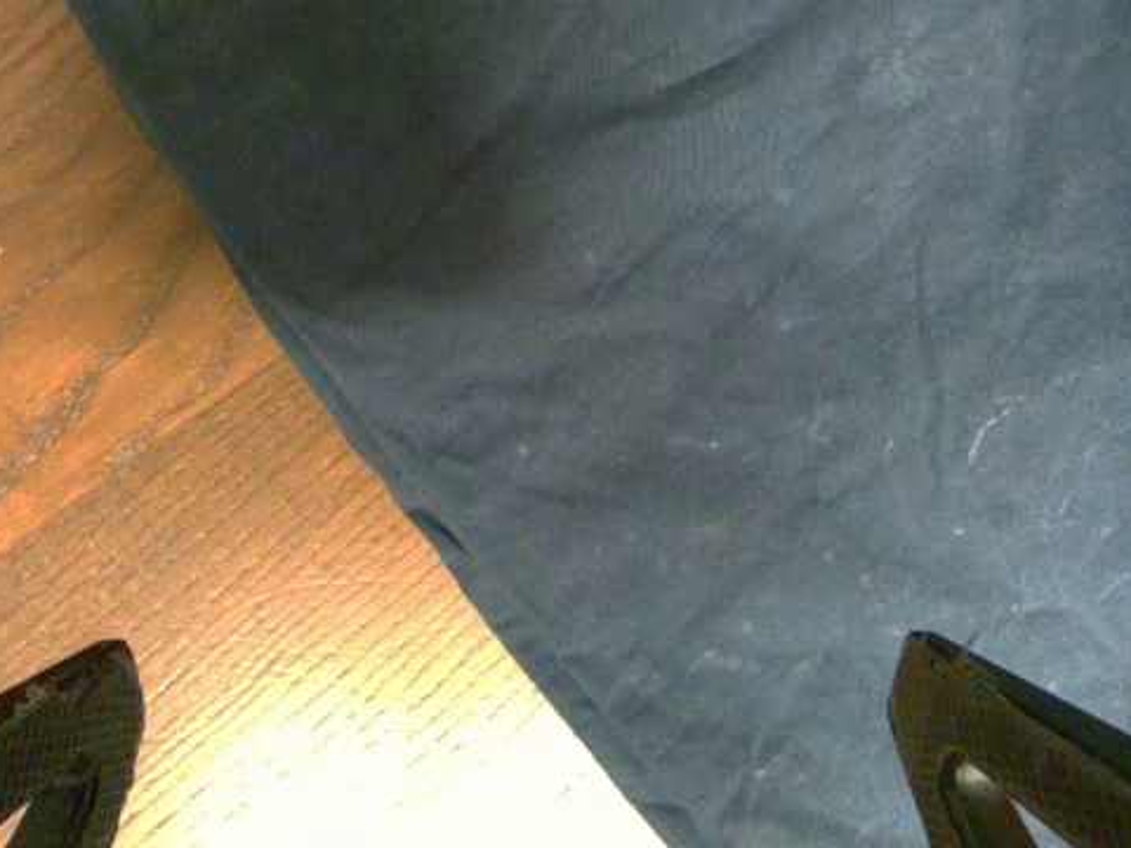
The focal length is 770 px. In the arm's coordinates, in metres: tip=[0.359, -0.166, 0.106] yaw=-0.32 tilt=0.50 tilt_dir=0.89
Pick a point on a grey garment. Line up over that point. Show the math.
Grey garment: at (759, 286)
Spot straight below the gripper: (431, 567)
Error right in the picture: about 0.088 m
Error up in the picture: about 0.077 m
Picture right, in the arm's axes = (cos(yaw), sin(yaw)) = (cos(-0.32), sin(-0.32)) = (0.949, -0.315)
Picture up, in the arm's axes = (-sin(yaw), cos(yaw)) = (0.315, 0.949)
Move = error right * picture right + error up * picture up = 0.088 * (0.949, -0.315) + 0.077 * (0.315, 0.949) = (0.108, 0.045) m
Target = tip + move = (0.359, -0.166) + (0.108, 0.045) = (0.467, -0.121) m
Length of the move = sqrt(0.108^2 + 0.045^2) = 0.117 m
Lined up before the move (within 0.02 m)? 0.117 >= 0.02, so no
